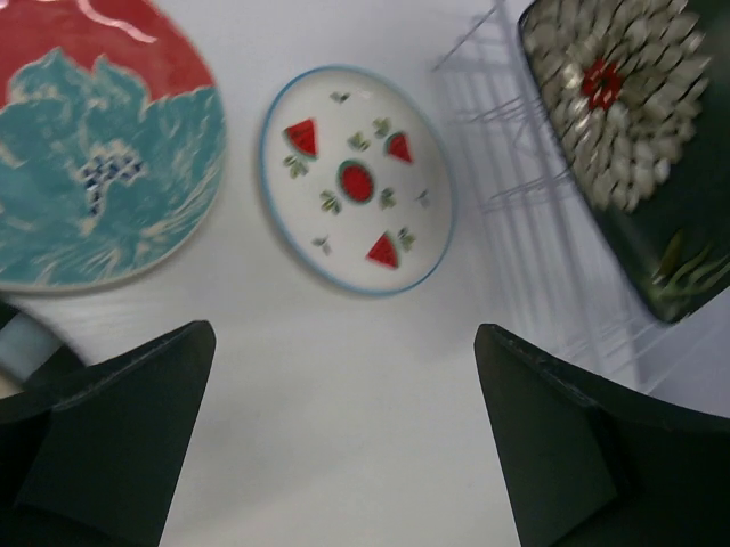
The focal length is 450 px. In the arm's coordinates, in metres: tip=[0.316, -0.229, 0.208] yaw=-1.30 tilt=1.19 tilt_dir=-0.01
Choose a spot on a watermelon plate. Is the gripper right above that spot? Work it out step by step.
Watermelon plate: pixel (355, 179)
Going straight down, the gripper lands at: (194, 354)
Offset right in the picture ~ 0.124 m
Offset up in the picture ~ 0.160 m
Picture right, in the arm's axes = (cos(yaw), sin(yaw)) = (cos(-1.30), sin(-1.30)) = (0.267, -0.964)
Picture up, in the arm's axes = (-sin(yaw), cos(yaw)) = (0.964, 0.267)
Move = offset right * picture right + offset up * picture up = 0.124 * (0.267, -0.964) + 0.160 * (0.964, 0.267) = (0.187, -0.077) m
Goal = tip + move = (0.316, -0.229) + (0.187, -0.077) = (0.503, -0.306) m
Distance to move = sqrt(0.187**2 + (-0.077)**2) = 0.202 m
Lined up (within 0.02 m)? 0.202 >= 0.02, so no
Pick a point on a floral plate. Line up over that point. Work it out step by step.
Floral plate: pixel (92, 170)
Going straight down, the gripper lands at: (194, 354)
Offset right in the picture ~ -0.074 m
Offset up in the picture ~ 0.112 m
Picture right, in the arm's axes = (cos(yaw), sin(yaw)) = (cos(-1.30), sin(-1.30)) = (0.267, -0.964)
Picture up, in the arm's axes = (-sin(yaw), cos(yaw)) = (0.964, 0.267)
Move = offset right * picture right + offset up * picture up = -0.074 * (0.267, -0.964) + 0.112 * (0.964, 0.267) = (0.088, 0.101) m
Goal = tip + move = (0.316, -0.229) + (0.088, 0.101) = (0.404, -0.128) m
Distance to move = sqrt(0.088**2 + 0.101**2) = 0.134 m
Lined up before moving (within 0.02 m)? 0.134 >= 0.02, so no
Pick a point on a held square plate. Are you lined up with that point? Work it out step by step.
Held square plate: pixel (639, 147)
Going straight down, the gripper lands at: (194, 354)
Offset right in the picture ~ 0.187 m
Offset up in the picture ~ 0.118 m
Picture right, in the arm's axes = (cos(yaw), sin(yaw)) = (cos(-1.30), sin(-1.30)) = (0.267, -0.964)
Picture up, in the arm's axes = (-sin(yaw), cos(yaw)) = (0.964, 0.267)
Move = offset right * picture right + offset up * picture up = 0.187 * (0.267, -0.964) + 0.118 * (0.964, 0.267) = (0.164, -0.149) m
Goal = tip + move = (0.316, -0.229) + (0.164, -0.149) = (0.480, -0.378) m
Distance to move = sqrt(0.164**2 + (-0.149)**2) = 0.222 m
Lined up (within 0.02 m)? 0.222 >= 0.02, so no
